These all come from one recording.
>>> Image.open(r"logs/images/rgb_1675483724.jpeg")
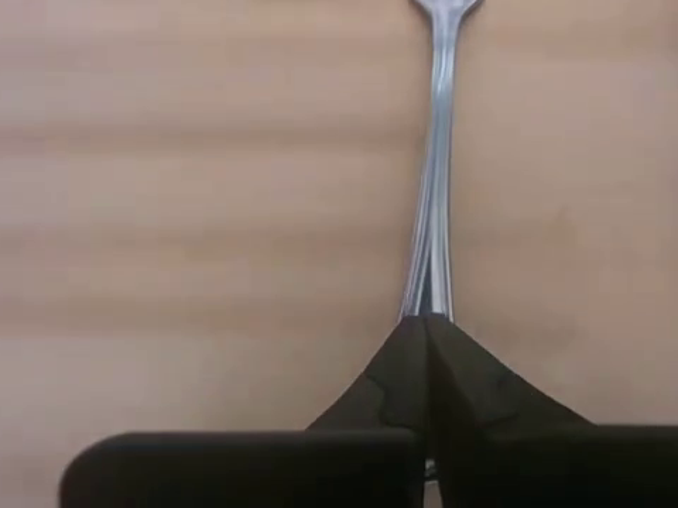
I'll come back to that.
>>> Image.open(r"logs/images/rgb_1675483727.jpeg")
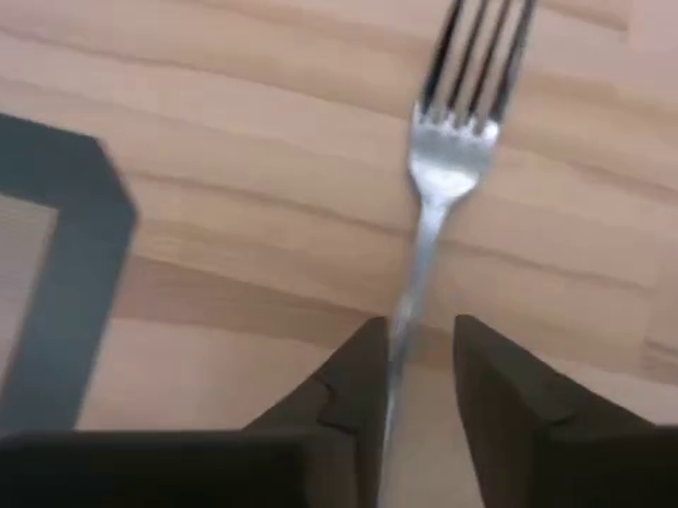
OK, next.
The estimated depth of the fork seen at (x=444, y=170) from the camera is 14.6 cm.
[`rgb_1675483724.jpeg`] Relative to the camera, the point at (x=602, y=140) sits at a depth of 11.1 cm.
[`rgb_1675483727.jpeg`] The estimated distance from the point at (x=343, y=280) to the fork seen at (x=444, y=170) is 4.8 cm.
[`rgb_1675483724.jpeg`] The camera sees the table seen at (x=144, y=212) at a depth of 12.4 cm.
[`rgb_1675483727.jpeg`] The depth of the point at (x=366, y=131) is 15.2 cm.
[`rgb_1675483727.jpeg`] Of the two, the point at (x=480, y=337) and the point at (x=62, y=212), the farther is the point at (x=62, y=212).
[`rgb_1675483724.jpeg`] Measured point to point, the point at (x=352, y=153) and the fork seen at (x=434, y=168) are 2.2 cm apart.
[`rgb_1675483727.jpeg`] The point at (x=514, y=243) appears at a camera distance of 14.4 cm.
